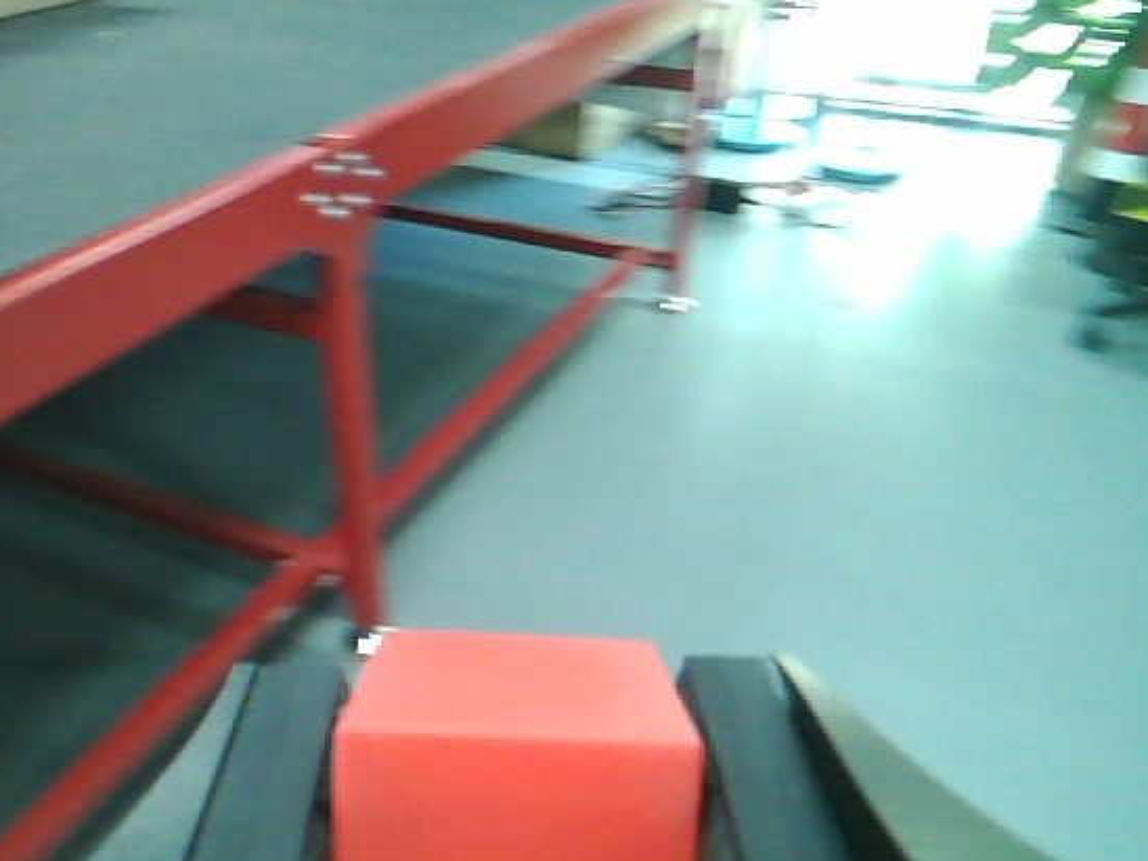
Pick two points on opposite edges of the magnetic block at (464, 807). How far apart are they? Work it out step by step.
Real size ≈ 3.5 cm
Edges: (334, 807), (698, 807)
Apparent size = 698 − 334 = 364 px
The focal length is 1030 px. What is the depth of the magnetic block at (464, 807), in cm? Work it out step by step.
Depth = focal length × real size ÷ apparent size = 1030 × 3.5 ÷ 364 = 9.9 cm
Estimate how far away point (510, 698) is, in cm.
10.5
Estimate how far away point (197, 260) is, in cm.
91.2
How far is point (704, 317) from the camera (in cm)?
263.5
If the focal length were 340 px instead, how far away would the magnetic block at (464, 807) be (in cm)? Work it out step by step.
Depth = focal length × real size ÷ apparent size = 340 × 3.5 ÷ 364 = 3.3 cm
